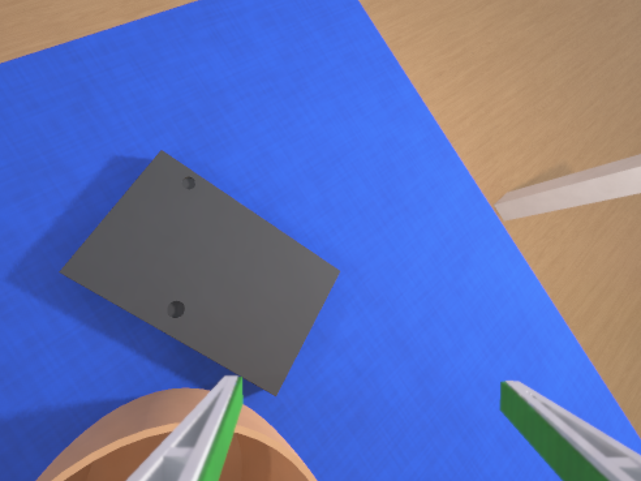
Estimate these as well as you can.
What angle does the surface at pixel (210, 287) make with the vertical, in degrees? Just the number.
90

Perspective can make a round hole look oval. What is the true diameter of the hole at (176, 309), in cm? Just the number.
1.4

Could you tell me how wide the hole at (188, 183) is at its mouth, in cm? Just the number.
1.2

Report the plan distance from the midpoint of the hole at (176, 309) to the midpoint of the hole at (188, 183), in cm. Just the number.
11.1

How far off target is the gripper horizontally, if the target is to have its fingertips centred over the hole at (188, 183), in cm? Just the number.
12.9

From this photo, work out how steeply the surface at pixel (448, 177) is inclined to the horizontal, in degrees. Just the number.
0

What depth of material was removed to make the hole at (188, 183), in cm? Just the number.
0.4

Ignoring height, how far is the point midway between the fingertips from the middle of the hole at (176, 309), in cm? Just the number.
4.7

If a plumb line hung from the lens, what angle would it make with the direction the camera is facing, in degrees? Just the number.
24

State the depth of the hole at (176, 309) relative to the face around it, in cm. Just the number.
0.6

